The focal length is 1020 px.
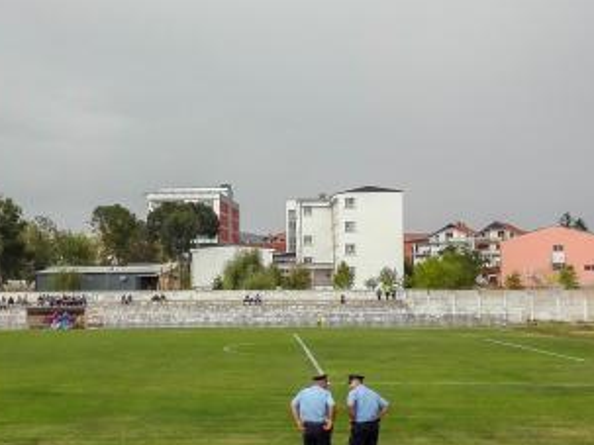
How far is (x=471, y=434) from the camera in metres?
20.6

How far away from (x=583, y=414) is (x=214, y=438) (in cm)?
924

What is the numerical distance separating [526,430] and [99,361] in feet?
73.1

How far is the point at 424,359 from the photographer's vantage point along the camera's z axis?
4102cm

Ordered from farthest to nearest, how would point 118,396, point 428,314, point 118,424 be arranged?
point 428,314
point 118,396
point 118,424

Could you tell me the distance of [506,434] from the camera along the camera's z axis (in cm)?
2063

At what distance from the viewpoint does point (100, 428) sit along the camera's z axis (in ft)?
69.2

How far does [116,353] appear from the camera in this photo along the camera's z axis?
44.6m

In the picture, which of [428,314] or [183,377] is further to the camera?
[428,314]

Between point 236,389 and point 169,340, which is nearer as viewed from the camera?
point 236,389

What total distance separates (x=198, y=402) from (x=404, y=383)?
26.4 feet

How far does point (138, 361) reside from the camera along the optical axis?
1562 inches

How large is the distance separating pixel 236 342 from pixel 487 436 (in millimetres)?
34601

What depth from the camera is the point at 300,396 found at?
1543 cm

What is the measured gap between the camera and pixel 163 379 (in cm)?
3186

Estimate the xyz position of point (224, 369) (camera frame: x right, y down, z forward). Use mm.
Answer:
(-2544, 5165, 35652)

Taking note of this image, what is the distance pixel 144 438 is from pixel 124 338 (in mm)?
40493

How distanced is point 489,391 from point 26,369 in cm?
1665

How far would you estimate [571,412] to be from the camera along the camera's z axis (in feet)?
79.9

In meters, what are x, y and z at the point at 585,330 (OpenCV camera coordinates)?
(18.93, 7.15, 68.95)

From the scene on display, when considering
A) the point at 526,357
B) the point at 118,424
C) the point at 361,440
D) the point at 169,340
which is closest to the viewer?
the point at 361,440

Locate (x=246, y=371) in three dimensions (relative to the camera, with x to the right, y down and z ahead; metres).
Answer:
(-1.74, 5.10, 34.81)

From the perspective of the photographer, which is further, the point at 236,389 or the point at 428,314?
the point at 428,314
